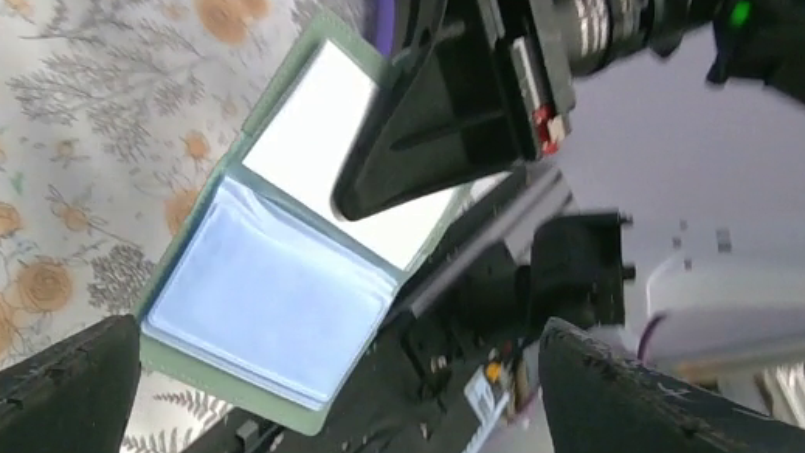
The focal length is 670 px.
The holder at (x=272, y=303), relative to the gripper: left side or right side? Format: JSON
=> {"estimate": "left"}
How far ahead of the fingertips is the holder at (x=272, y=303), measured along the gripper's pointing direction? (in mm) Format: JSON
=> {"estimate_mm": 79}
